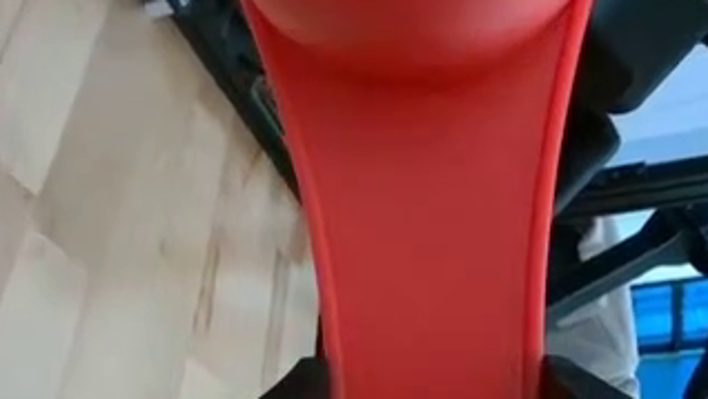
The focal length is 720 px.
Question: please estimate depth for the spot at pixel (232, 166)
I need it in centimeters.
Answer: 53.6 cm

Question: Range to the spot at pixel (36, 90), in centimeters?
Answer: 35.3 cm

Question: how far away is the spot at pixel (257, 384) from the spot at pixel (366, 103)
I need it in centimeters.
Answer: 44.3 cm

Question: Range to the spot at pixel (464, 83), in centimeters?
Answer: 10.9 cm

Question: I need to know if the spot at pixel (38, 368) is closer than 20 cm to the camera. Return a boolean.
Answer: false

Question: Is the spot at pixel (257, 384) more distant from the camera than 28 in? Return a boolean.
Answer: false

